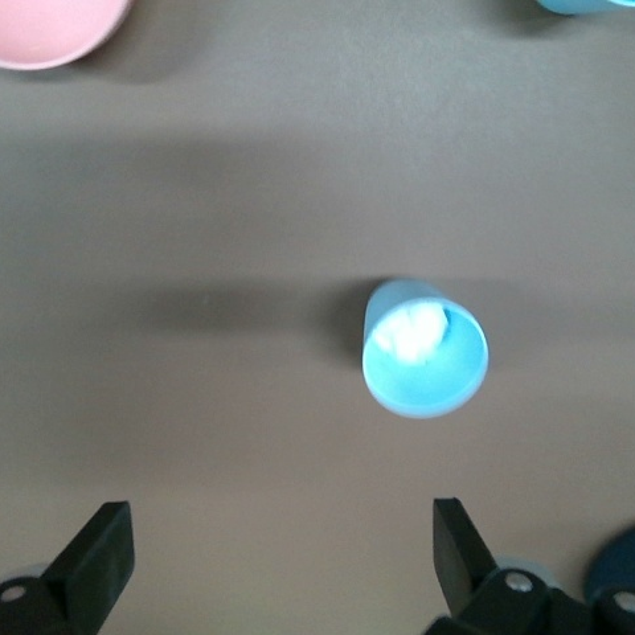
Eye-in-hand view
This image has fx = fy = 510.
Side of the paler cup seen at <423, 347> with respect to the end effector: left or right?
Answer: Right, I think.
